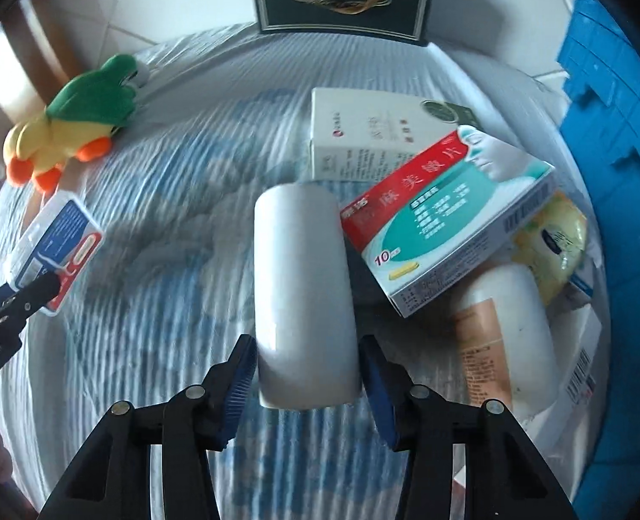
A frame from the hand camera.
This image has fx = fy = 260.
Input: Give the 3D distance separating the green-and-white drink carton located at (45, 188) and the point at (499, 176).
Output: There isn't a green-and-white drink carton in this view.
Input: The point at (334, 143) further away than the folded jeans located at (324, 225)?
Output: The camera can't see the folded jeans from here.
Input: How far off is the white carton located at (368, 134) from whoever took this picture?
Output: The white carton located at (368, 134) sits about 15.3 centimetres away.
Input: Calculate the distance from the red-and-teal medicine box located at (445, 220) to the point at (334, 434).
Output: My estimate is 11.9 centimetres.
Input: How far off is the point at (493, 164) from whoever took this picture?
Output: Roughly 10.4 centimetres.
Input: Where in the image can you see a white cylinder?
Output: (304, 293)
